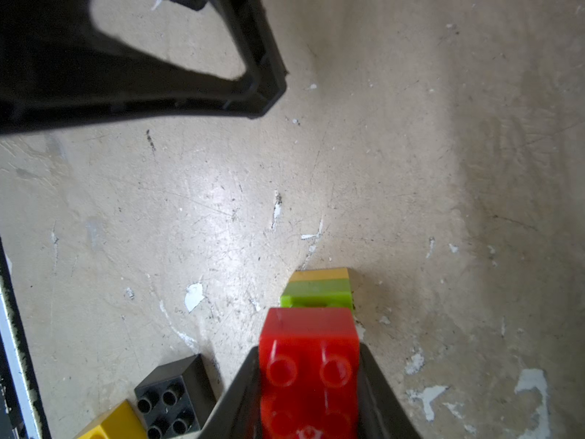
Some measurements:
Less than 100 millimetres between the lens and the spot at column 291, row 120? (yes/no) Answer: No.
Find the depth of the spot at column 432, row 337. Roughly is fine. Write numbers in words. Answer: One hundred thirty-seven millimetres.
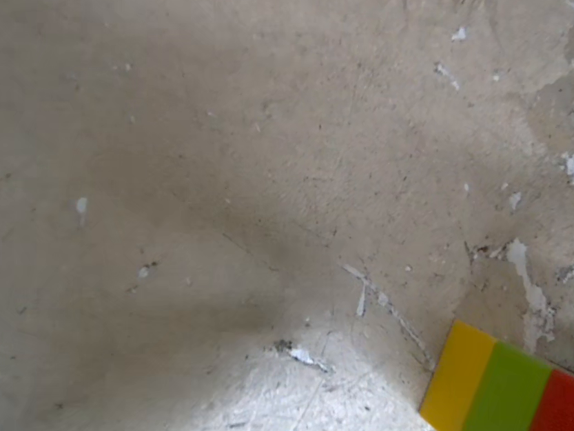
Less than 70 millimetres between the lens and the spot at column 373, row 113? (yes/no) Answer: No.
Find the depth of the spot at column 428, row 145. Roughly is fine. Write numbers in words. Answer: One hundred thirty-eight millimetres.
